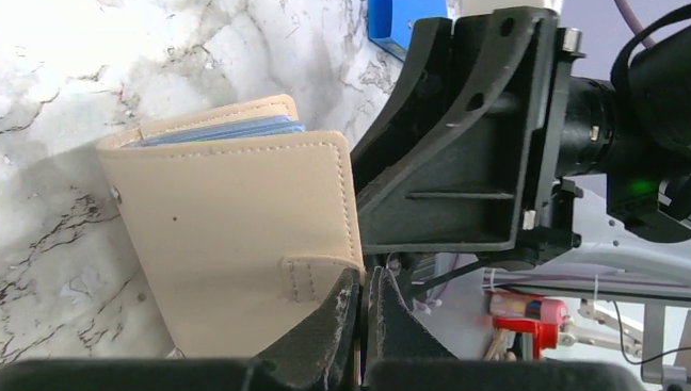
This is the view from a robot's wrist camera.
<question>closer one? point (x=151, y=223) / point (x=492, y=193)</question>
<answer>point (x=151, y=223)</answer>
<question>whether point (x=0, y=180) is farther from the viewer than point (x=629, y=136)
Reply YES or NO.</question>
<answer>NO</answer>
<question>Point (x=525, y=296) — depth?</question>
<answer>approx. 30.5 inches</answer>
